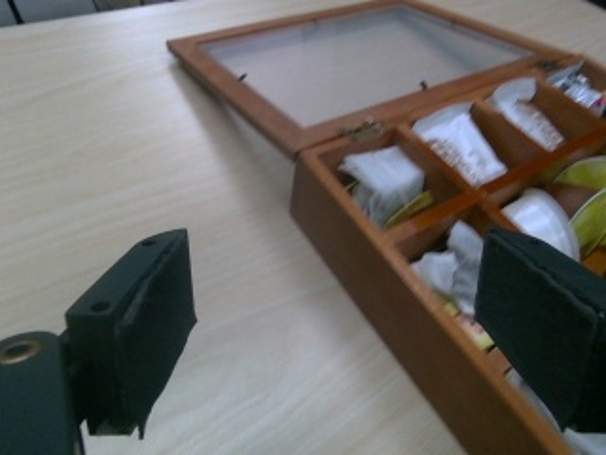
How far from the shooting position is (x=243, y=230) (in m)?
0.238

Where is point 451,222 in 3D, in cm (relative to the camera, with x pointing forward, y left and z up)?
(20.0, -7.2, 0.2)

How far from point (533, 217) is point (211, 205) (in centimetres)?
17.5

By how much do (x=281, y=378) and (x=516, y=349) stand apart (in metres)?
0.126

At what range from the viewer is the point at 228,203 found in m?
0.248

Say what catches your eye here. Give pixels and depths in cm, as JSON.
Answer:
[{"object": "wooden box", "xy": [368, 251], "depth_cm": 18.5}]

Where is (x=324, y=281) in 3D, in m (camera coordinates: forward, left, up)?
(0.224, -0.012, -0.029)

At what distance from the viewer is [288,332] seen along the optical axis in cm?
20.2

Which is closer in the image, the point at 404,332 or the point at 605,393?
the point at 605,393

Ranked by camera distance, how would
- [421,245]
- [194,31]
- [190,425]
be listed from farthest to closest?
[194,31]
[421,245]
[190,425]

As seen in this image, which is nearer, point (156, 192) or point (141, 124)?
point (156, 192)

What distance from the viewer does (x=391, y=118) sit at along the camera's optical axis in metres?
0.236

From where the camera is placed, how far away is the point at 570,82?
300 mm

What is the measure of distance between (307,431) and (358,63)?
0.284 metres

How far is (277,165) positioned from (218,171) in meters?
0.039

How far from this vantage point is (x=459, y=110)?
253 mm

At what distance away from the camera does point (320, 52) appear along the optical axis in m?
0.345

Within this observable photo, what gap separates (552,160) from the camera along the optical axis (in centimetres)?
22.9
